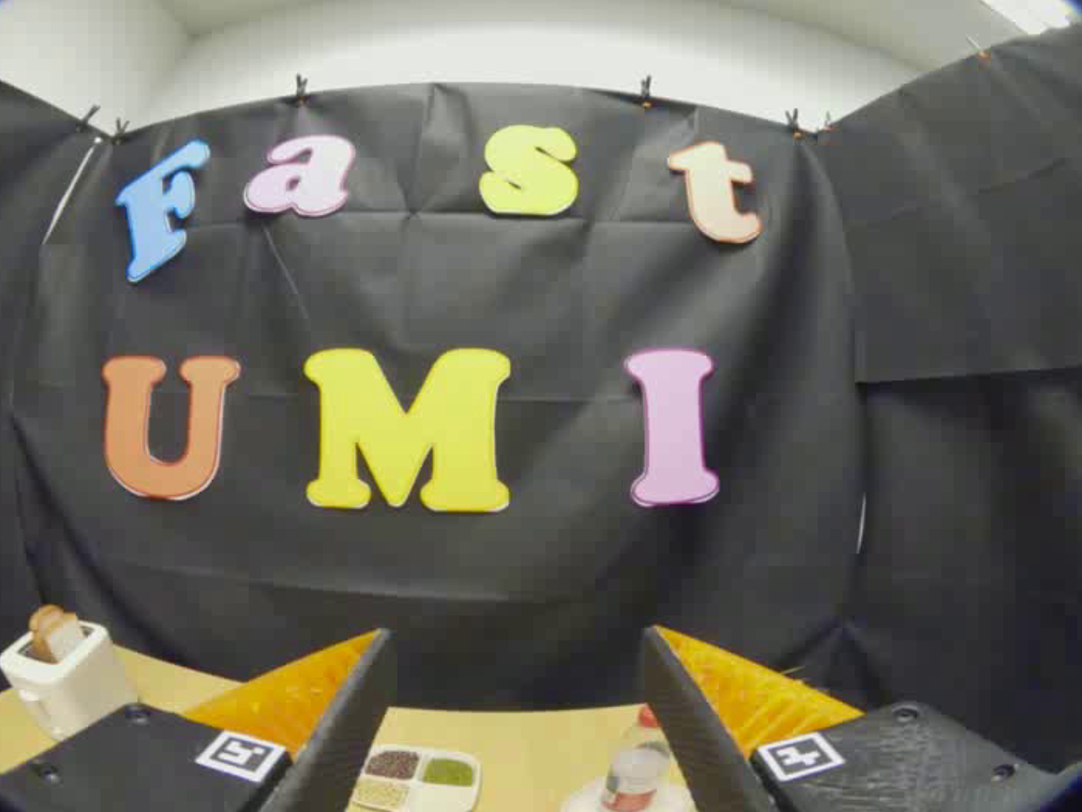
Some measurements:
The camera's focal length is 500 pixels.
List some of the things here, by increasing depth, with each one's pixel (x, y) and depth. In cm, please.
orange letter: [130, 381]; 68.3 cm
blue letter: [149, 203]; 71.5 cm
yellow letter: [450, 419]; 77.7 cm
pink letter: [308, 175]; 78.1 cm
pink letter: [670, 381]; 83.0 cm
yellow letter: [529, 175]; 84.5 cm
orange letter: [710, 177]; 88.6 cm

